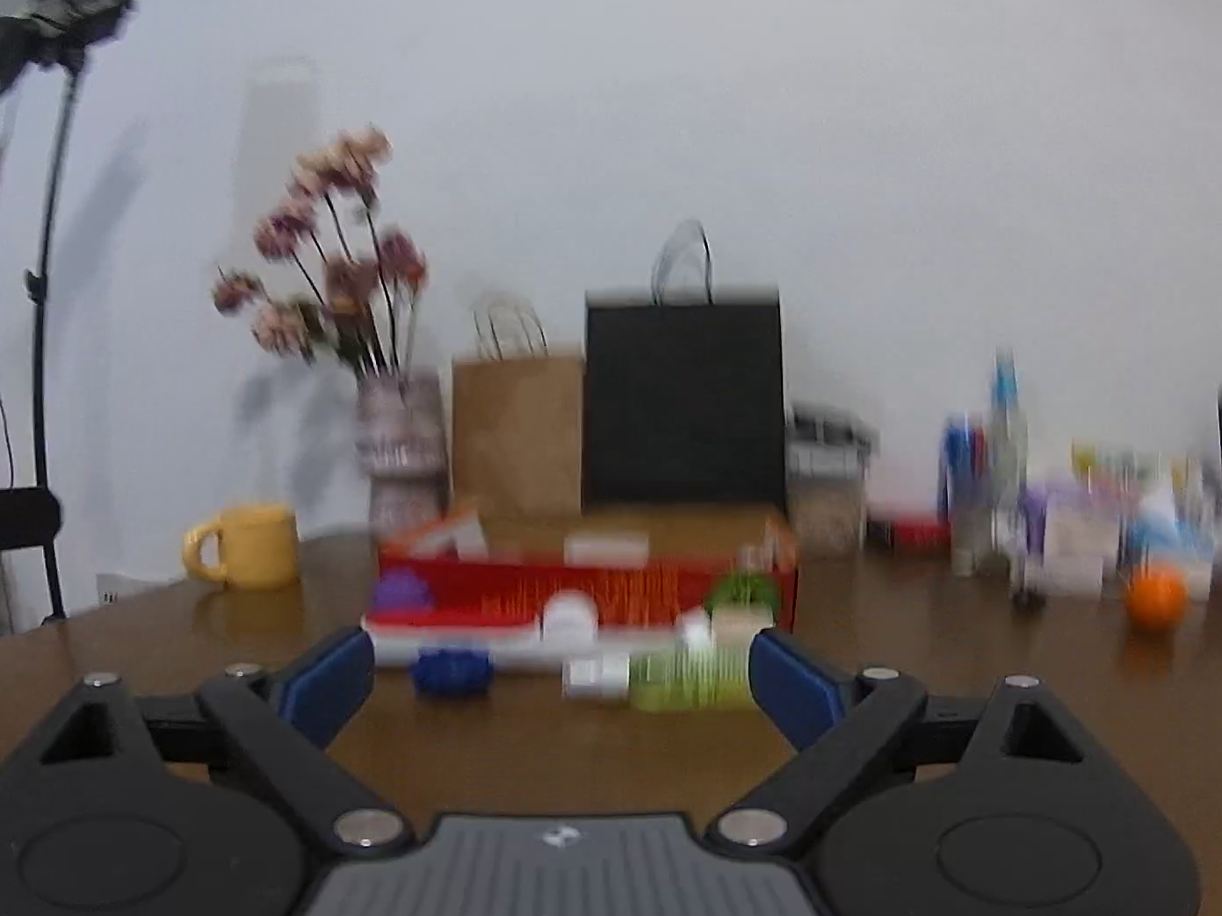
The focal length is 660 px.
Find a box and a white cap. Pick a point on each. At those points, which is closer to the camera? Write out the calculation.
Box: at (501, 566), depth ~ 49.2 cm
White cap: at (598, 677), depth ~ 39.0 cm
Comparison: 39.0 < 49.2
Closer to the camera: white cap
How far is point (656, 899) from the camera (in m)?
0.047
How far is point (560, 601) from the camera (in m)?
0.485
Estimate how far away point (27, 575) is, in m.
1.337
